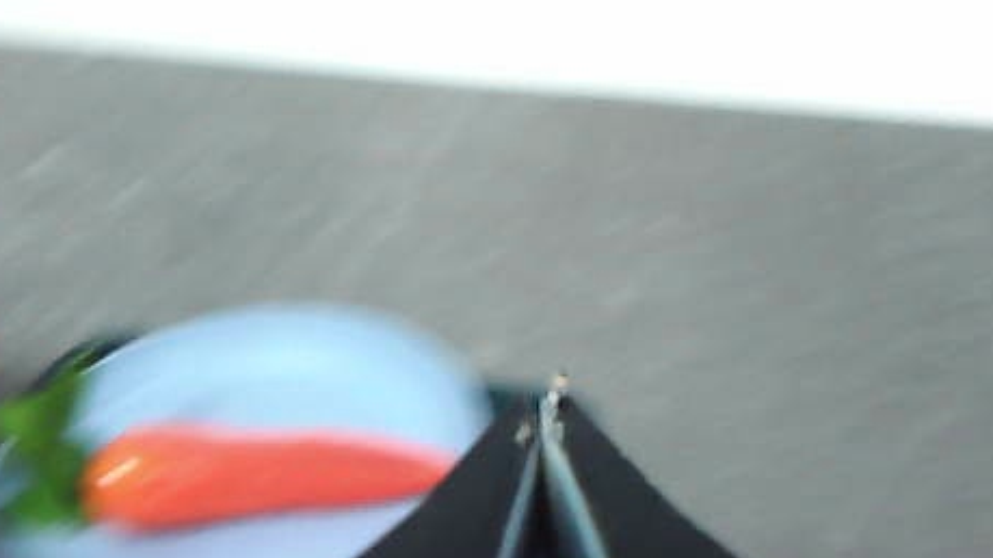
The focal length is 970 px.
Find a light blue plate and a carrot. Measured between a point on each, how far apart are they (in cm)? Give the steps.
Light blue plate: pixel (299, 364), depth ~ 46.7 cm
Carrot: pixel (165, 474), depth ~ 37.9 cm
Offset in the image plane ~ 4.2 cm
Depth offset = 46.7 - 37.9 = 8.8 cm
Distance = sqrt(offset in the image plane**2 + depth offset**2) = sqrt(4.2**2 + 8.8**2) = 9.8 cm
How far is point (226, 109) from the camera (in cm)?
74.9
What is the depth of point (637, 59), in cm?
77.6
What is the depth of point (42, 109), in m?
0.736
